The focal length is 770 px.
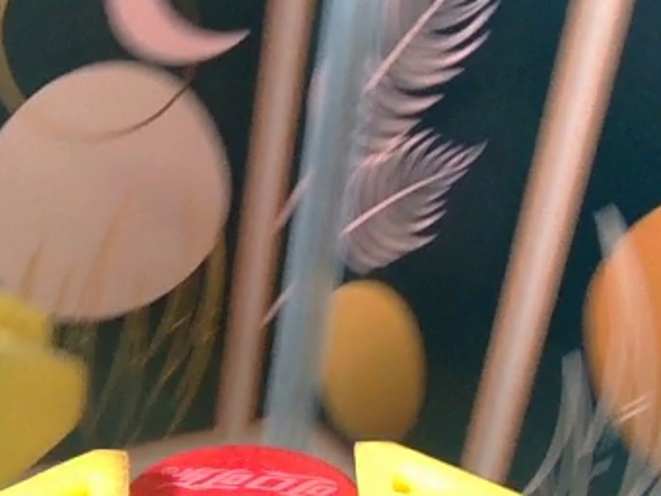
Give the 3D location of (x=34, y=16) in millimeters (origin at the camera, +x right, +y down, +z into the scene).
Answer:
(-245, -192, 601)

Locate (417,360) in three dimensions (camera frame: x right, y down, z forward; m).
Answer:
(0.083, 0.110, 0.782)

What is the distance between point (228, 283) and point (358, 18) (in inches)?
12.07

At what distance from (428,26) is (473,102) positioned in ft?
0.299

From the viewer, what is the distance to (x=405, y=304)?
787mm

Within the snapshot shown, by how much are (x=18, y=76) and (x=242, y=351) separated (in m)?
0.401

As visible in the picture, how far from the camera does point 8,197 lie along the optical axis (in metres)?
0.645

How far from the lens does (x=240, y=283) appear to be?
835 millimetres

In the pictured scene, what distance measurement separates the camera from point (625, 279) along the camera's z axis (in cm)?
60.0

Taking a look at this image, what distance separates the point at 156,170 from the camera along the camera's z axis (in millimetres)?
724

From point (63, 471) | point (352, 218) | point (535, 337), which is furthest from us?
point (352, 218)

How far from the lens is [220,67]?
2.380ft

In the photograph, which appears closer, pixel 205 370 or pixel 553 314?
pixel 553 314

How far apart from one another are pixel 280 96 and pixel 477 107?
20.1cm

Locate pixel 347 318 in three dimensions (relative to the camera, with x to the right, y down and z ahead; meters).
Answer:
(0.016, 0.076, 0.861)

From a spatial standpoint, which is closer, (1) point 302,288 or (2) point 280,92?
(2) point 280,92

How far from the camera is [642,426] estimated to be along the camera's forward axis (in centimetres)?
60.2

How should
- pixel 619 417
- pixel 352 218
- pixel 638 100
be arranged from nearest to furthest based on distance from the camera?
pixel 638 100, pixel 619 417, pixel 352 218

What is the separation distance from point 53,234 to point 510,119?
41.6 centimetres

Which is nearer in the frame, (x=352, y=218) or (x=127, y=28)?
(x=127, y=28)

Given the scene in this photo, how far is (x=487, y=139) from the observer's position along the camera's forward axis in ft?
2.258

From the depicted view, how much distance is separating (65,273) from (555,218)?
43.5cm

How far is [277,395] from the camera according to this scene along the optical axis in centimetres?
91.7
